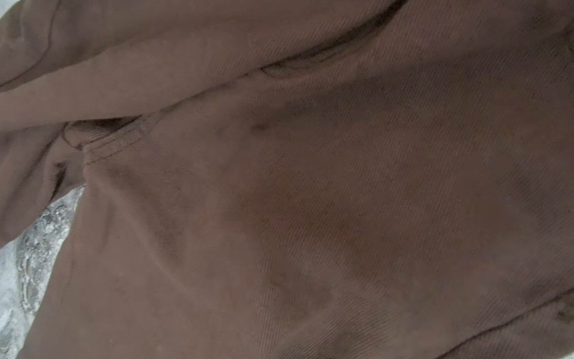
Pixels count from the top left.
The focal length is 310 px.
Query: How far does point (x=312, y=344) lie from the point of view of this shot? Answer in a sentence.
Result: Its depth is about 0.145 m.
Query: I need to know which is nearer the camera, point (x=107, y=227) or point (x=290, y=204). Answer in a sentence.
Result: It's point (x=290, y=204).
Query: Let me know the depth of point (x=489, y=151). Tell me briefly.
Result: 0.128 m from the camera.
Query: What's the camera's distance to point (x=416, y=208)? Tell me briefly.
Result: Roughly 0.134 m.
